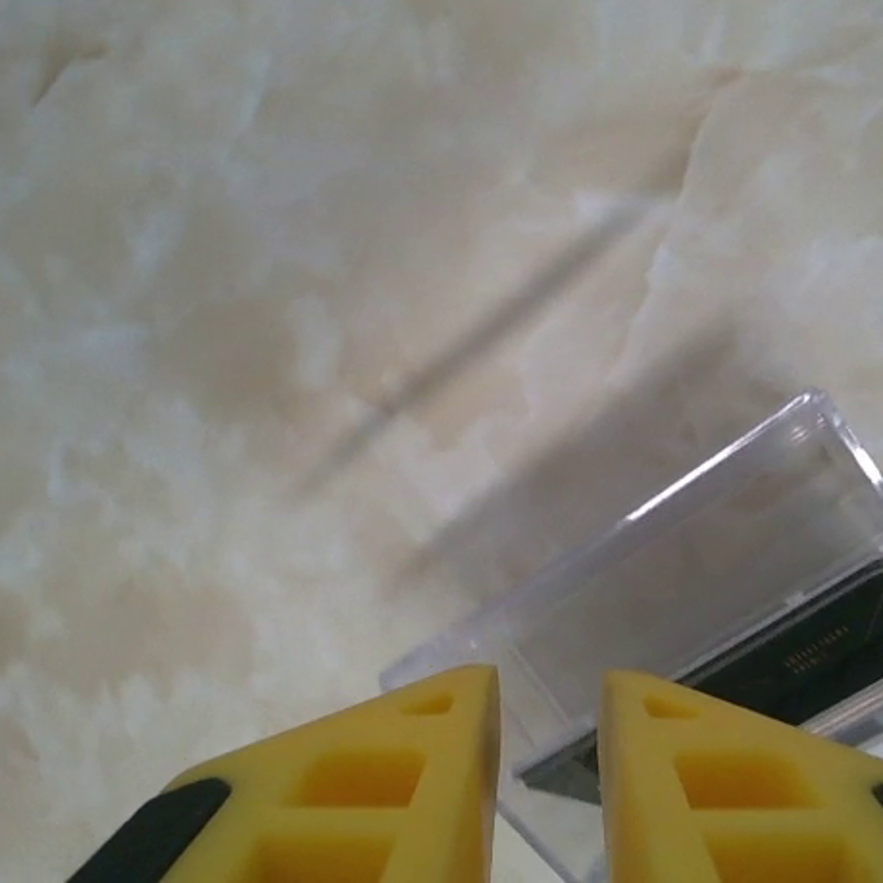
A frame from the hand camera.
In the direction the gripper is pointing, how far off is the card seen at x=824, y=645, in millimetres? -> 48
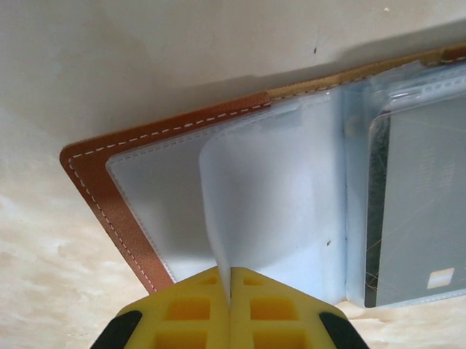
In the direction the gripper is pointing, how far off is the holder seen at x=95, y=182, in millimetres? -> 9
